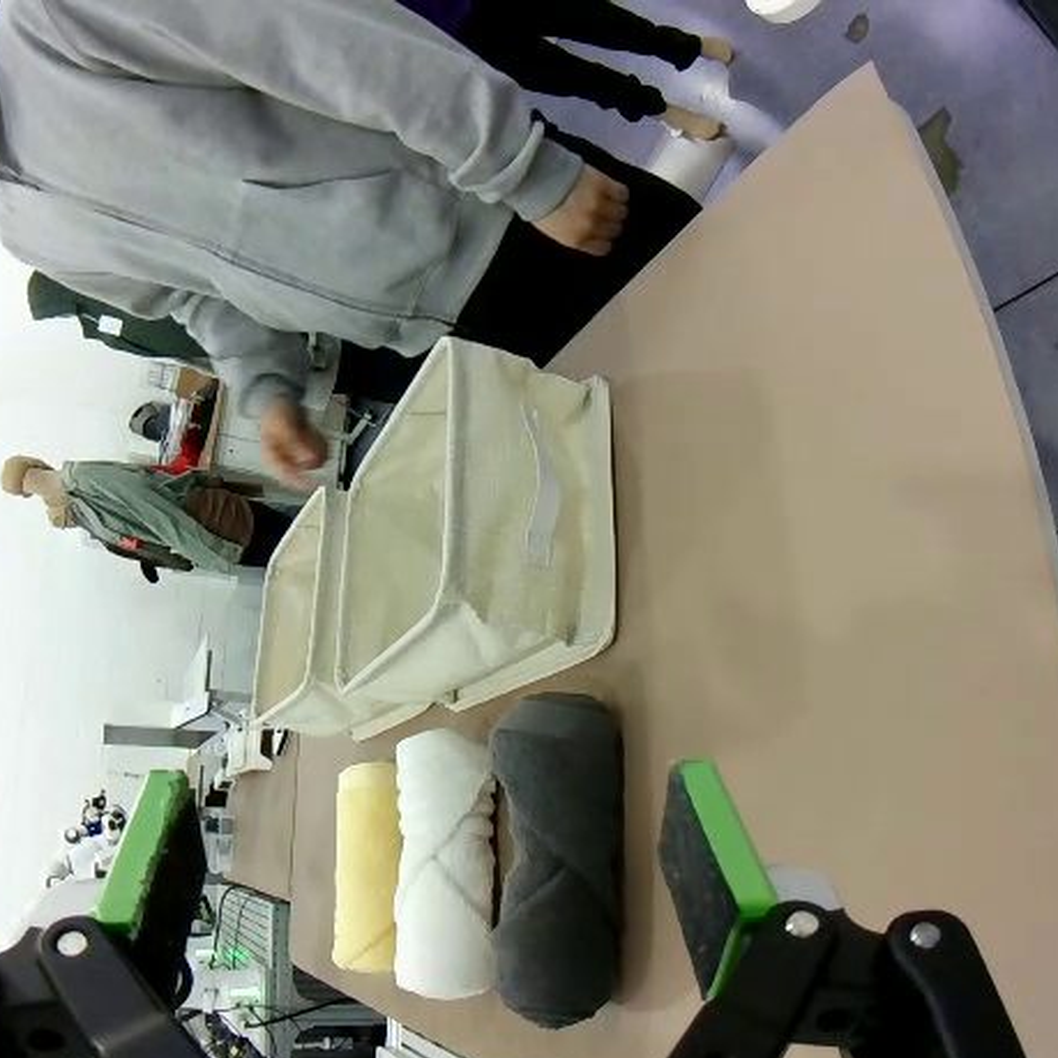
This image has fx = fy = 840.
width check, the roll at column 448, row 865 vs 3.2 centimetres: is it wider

yes

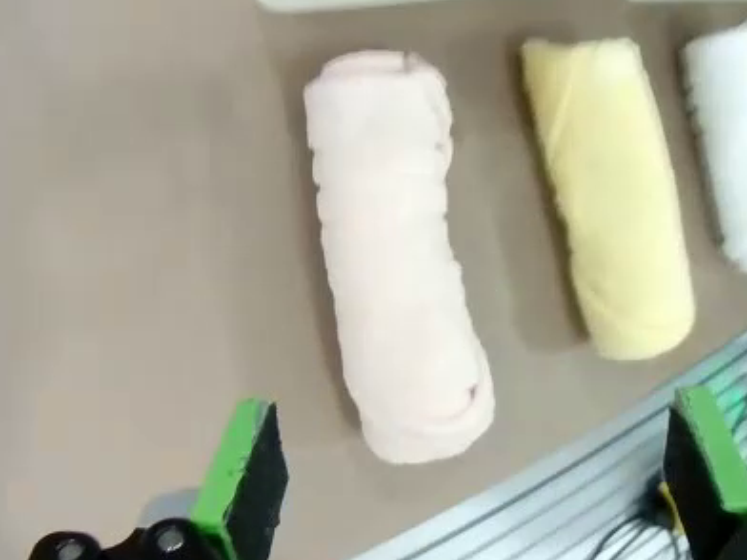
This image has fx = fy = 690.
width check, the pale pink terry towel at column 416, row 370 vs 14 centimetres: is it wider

no

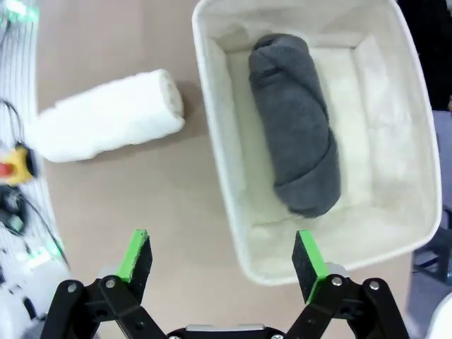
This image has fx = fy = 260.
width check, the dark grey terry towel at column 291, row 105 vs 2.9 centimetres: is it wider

yes

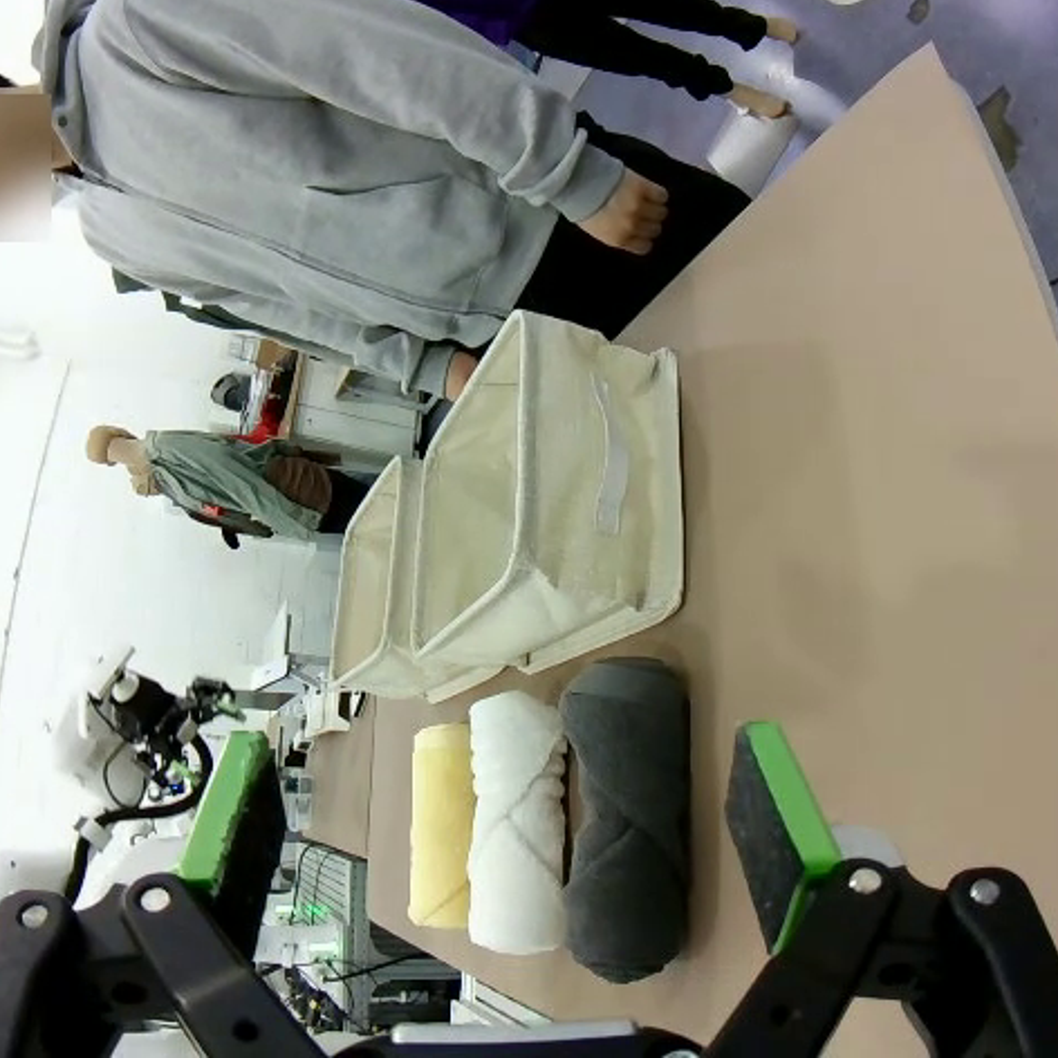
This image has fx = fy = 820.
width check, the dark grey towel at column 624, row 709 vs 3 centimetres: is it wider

yes

